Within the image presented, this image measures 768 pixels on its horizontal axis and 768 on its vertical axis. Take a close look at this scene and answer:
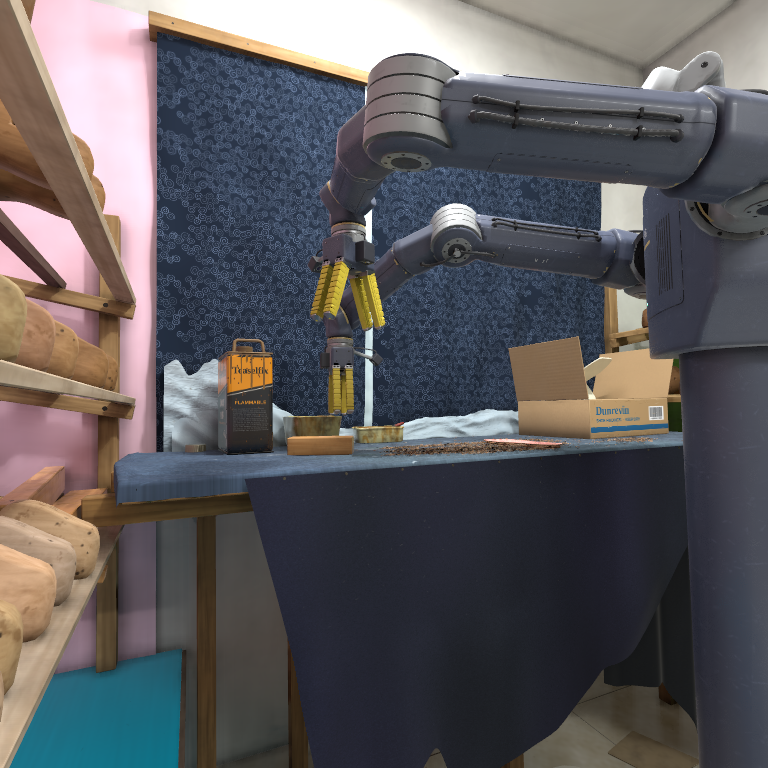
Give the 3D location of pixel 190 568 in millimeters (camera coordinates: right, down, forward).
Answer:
(-536, 512, 1315)

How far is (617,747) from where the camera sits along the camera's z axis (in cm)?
135.1

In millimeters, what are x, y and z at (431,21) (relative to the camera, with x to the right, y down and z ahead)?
(173, -1318, 1725)

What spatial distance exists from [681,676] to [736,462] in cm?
83.3

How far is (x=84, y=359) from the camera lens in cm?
76.3

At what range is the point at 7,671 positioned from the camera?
36.5 cm

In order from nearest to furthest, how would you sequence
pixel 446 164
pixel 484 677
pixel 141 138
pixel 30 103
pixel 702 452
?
pixel 30 103 < pixel 446 164 < pixel 702 452 < pixel 484 677 < pixel 141 138

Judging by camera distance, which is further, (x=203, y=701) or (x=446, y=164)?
(x=203, y=701)

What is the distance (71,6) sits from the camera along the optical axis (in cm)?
126.5

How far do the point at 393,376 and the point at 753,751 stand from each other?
1.158m

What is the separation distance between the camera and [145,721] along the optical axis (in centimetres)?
98.9

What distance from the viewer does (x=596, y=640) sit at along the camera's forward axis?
1059 millimetres

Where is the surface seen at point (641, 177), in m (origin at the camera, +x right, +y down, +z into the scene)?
(0.296, -0.237, 0.545)

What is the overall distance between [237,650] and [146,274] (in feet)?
3.569

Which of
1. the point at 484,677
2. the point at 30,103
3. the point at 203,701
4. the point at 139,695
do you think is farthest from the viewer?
the point at 203,701

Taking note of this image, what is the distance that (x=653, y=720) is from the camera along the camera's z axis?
146.7 centimetres

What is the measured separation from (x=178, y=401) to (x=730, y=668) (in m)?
1.255

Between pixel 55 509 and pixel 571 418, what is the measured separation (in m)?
1.274

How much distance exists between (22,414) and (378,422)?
954 mm

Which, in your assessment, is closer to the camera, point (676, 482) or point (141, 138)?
point (676, 482)

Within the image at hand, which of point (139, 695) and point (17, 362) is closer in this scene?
point (17, 362)

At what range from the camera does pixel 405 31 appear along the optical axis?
167.9 cm

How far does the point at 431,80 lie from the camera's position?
49.6cm
